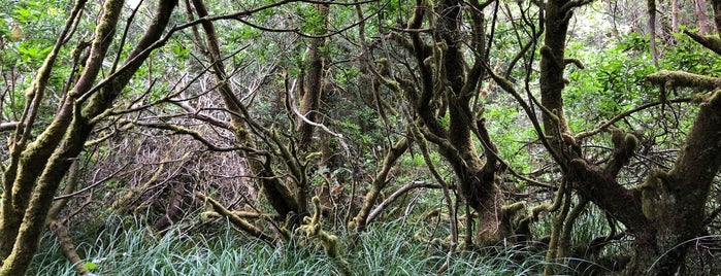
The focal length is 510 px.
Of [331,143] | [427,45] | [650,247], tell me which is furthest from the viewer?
[331,143]

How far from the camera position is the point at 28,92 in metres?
2.08

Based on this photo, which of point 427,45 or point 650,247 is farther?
point 427,45

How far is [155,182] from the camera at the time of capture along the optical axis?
511 cm

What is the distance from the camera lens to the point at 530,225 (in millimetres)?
4094

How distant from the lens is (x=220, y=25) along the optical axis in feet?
19.3

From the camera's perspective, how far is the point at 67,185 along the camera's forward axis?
3.91 meters

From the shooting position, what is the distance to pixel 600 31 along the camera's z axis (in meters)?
11.1

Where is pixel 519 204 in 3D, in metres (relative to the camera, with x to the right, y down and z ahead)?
(1.18, 0.49, 3.80)

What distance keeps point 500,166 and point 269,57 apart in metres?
2.52

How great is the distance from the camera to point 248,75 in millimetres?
6293

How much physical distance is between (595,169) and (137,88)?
3.32 meters

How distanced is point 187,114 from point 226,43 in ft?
9.44

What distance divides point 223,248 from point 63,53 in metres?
1.88

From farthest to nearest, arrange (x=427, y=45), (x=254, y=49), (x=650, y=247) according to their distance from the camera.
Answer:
(x=254, y=49)
(x=427, y=45)
(x=650, y=247)

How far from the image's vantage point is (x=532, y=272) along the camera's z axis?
3.59 m

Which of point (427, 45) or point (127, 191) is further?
point (127, 191)

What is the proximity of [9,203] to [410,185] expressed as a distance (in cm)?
304

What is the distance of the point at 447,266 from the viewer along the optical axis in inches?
142

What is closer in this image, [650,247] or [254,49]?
[650,247]

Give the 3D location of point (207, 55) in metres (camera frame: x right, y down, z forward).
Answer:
(-1.20, -0.65, 4.03)

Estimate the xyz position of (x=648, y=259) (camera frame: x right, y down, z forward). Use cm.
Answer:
(173, 73, 308)

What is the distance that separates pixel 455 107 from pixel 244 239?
2116 mm
